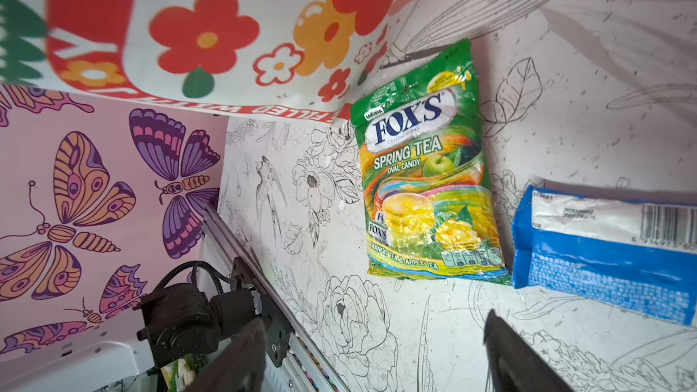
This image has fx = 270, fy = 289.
How far does the arm still need to advance before the fingertips are even with the blue-white packet @ (x=640, y=246)? Round it. Tell me briefly.
0.05 m more.
How far do I need to slide sideways to line up with the blue-white packet @ (x=640, y=246)? Round it. Tell me briefly.
I'd say 0.14 m to the right.
